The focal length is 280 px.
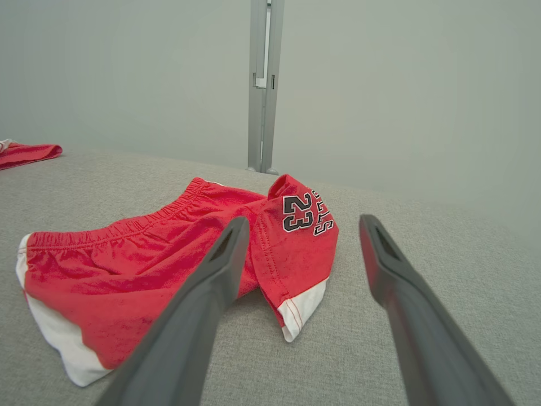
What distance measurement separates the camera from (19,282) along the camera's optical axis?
25.4 cm

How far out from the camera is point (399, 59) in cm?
64.0

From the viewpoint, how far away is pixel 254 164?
848 mm

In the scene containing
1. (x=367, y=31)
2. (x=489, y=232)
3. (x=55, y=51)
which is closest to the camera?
(x=489, y=232)

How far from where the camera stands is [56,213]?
33.9 centimetres

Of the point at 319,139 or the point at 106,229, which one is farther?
the point at 319,139

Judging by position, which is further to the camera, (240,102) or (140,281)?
(240,102)

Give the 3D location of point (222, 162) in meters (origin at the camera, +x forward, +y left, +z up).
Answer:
(0.859, 0.145, 0.124)

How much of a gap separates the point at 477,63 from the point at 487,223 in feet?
1.42

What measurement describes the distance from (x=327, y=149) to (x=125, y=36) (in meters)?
0.61

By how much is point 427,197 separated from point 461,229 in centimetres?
44.0

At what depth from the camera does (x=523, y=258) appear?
34.1cm

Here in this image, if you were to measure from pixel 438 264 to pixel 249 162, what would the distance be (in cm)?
62.8

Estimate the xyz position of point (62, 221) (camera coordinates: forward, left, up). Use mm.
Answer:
(326, 233, -21)

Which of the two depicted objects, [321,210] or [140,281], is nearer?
[140,281]

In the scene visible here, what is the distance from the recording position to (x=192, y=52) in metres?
0.73

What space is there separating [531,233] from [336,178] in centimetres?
62.0

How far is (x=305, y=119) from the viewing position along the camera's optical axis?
0.76m

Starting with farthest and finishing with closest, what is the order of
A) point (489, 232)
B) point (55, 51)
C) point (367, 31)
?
point (55, 51) > point (367, 31) > point (489, 232)

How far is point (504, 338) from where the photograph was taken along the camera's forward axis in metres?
0.23

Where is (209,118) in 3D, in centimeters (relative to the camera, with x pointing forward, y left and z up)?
(80.5, 17.2, 24.2)

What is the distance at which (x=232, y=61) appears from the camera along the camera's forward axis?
72.0 cm

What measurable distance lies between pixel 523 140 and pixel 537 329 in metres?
0.65
